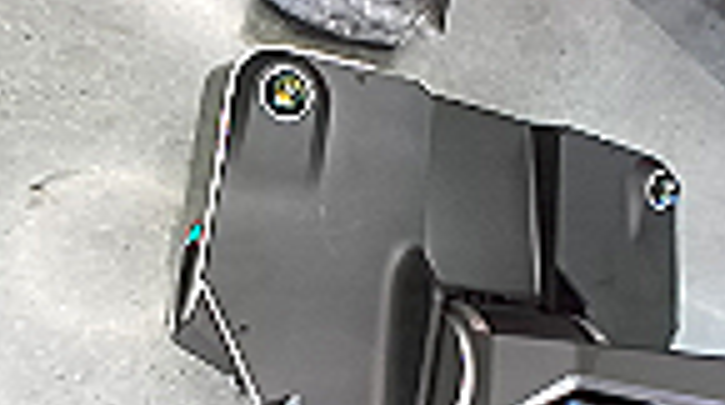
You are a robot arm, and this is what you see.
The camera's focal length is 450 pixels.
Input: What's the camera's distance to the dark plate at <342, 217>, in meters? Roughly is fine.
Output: The depth is 0.47m.
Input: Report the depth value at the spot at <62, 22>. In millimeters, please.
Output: I'd say 652mm.
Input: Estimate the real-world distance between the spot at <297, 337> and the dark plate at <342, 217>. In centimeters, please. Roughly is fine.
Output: Estimated: 13cm.
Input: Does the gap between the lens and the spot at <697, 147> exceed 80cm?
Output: Yes.
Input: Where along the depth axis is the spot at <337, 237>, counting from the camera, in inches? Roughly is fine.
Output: The spot at <337, 237> sits about 18in away.
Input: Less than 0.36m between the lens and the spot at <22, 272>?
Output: No.
